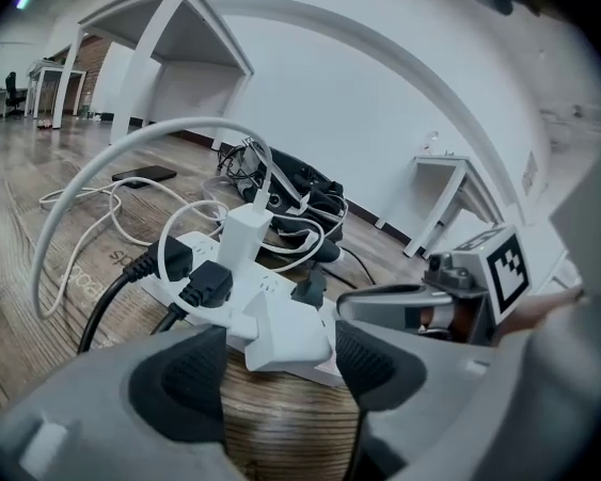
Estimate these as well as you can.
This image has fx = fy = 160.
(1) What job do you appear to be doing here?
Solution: I seem to be plugging a white charger into a power strip or unplugging it.
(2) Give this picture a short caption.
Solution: Gripper at a crowded power strip
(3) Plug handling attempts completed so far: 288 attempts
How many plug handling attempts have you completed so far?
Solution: 288 attempts
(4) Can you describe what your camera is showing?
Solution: My gripper's jaws are around a white charger at a power strip on a wood-look floor, with cables, a dark bag, a phone and white tables beyond.
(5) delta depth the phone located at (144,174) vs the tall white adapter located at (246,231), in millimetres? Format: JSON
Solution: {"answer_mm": 150}
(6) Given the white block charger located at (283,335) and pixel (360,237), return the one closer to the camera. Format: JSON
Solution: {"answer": "white block charger located at (283,335)"}
